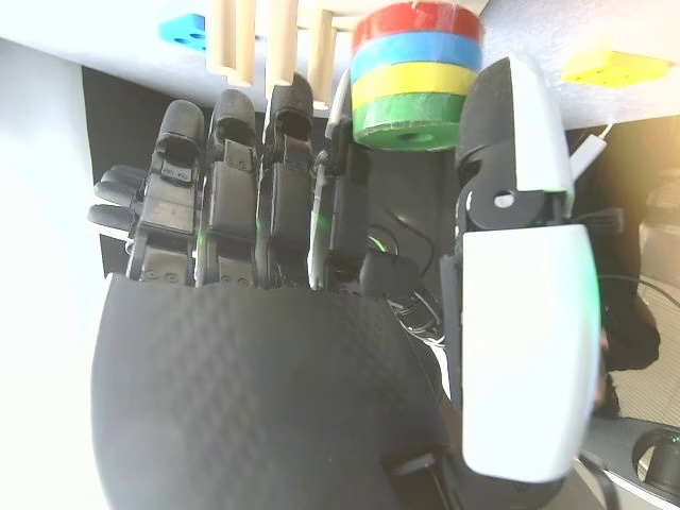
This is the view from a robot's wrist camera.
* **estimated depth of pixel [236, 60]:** 12.3 cm
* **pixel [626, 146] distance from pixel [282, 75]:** 44.0 cm
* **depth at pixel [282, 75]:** 12.3 cm
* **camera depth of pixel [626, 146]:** 39.2 cm
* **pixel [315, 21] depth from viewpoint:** 14.2 cm
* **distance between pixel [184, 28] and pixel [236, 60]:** 11.4 cm
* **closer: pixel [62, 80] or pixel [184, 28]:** pixel [184, 28]
